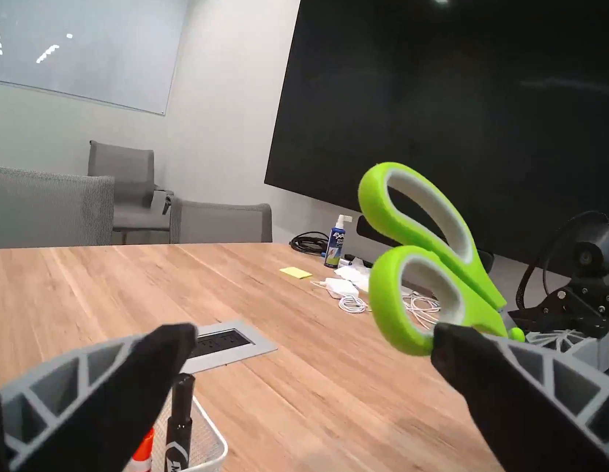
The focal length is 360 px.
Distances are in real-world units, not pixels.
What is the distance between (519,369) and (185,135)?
2.58 m

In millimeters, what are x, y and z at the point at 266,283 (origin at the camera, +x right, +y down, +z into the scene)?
(-100, 128, 953)

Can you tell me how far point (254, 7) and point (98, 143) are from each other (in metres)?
1.32

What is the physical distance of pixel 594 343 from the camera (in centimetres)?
18.6

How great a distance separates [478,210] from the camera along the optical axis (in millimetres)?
987

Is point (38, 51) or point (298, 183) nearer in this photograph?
point (298, 183)

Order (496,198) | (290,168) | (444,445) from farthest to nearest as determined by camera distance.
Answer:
(290,168), (496,198), (444,445)

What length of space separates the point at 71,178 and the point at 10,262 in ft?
1.24

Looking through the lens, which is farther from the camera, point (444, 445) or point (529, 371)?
point (444, 445)

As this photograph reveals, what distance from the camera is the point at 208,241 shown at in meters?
1.26

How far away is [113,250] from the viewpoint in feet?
3.06

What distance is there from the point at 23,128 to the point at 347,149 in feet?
6.75

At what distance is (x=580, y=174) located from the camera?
2.652 ft

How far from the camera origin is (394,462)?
0.41m

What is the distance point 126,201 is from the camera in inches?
95.03

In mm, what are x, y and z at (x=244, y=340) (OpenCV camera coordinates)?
(-107, 185, 630)

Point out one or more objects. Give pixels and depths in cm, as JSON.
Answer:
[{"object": "orange-capped marker", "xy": [143, 465], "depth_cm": 24.0}, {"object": "black marker", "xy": [175, 430], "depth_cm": 23.7}]

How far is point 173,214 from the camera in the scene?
3.777 feet
